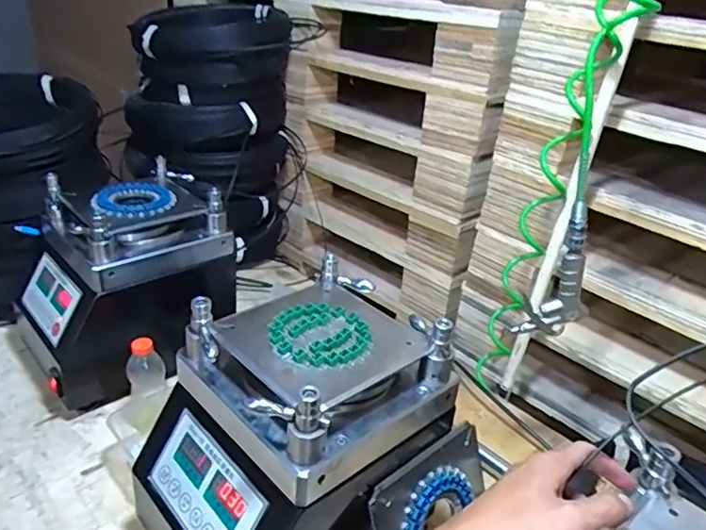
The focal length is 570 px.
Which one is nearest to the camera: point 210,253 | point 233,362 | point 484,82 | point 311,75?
point 233,362

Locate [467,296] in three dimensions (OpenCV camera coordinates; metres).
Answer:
(0.220, 0.060, 1.085)

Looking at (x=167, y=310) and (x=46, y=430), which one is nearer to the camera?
(x=46, y=430)

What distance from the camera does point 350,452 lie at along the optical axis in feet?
1.660

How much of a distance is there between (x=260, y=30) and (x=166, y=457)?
0.842m

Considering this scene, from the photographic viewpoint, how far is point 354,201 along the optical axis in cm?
157.9

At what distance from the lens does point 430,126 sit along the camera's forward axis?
1.052 m

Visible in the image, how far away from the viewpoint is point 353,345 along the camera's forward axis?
566 mm

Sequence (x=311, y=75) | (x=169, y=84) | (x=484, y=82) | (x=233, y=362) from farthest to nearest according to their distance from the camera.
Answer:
(x=311, y=75)
(x=169, y=84)
(x=484, y=82)
(x=233, y=362)

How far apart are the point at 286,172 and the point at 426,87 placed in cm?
42.4

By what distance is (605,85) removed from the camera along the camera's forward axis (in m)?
0.745

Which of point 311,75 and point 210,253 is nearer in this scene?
point 210,253

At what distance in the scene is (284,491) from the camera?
482mm

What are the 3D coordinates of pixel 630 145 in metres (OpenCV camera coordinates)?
(0.511, -0.220, 1.051)

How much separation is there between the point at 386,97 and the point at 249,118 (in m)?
0.646

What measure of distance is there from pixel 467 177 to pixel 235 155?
1.562ft

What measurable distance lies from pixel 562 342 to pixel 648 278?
0.166 meters

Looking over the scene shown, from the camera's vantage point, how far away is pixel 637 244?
1.022m

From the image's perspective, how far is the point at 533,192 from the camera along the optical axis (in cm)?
93.0

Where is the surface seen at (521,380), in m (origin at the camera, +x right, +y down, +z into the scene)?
(0.308, 0.211, 1.038)

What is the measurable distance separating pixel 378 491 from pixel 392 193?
2.459 ft

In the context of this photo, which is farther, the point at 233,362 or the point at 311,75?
the point at 311,75

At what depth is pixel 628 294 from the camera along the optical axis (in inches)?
33.14
